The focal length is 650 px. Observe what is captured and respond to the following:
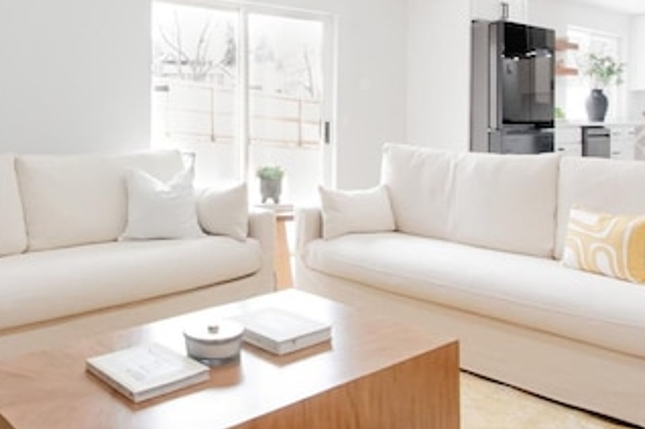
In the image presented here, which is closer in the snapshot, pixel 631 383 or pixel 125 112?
pixel 631 383

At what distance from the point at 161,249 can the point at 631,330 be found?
1.84m

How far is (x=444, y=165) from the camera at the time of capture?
11.6 feet

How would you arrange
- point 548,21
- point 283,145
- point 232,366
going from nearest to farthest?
point 232,366
point 283,145
point 548,21

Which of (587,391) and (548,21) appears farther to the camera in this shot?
(548,21)

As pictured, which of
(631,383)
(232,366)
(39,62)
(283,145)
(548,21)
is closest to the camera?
(232,366)

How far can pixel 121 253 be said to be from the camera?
9.28 feet

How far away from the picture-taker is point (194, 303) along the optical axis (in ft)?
9.90

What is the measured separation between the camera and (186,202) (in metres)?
3.27

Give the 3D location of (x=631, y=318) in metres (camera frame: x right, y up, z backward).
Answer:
(0.97, -0.32, -2.34)

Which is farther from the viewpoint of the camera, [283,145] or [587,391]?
[283,145]

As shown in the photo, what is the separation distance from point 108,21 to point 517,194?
7.92ft

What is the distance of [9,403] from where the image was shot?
146cm

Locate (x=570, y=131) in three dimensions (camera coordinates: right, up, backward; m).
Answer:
(2.25, 0.80, -6.49)

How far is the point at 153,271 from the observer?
9.19 feet

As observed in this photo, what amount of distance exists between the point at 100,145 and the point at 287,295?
6.09 feet

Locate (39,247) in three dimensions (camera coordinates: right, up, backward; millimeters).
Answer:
(-1349, -159, -2959)

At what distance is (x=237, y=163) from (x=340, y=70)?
1143 mm

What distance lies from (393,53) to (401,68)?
15 centimetres

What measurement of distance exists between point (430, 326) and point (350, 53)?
278cm

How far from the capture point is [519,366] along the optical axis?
2669 millimetres

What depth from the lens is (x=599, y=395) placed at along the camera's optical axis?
8.12 feet

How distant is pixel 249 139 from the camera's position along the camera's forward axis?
183 inches
